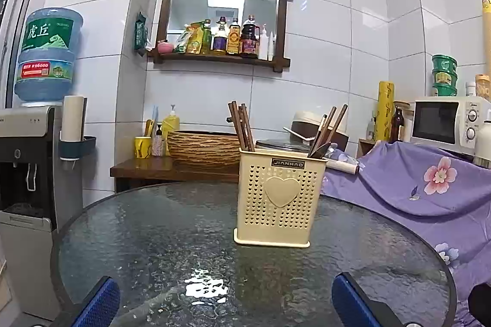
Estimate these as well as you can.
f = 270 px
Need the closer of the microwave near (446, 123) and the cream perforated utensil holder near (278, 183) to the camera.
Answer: cream perforated utensil holder
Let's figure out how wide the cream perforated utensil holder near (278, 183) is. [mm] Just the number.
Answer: 130
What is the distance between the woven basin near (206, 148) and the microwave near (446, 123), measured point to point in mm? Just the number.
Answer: 1059
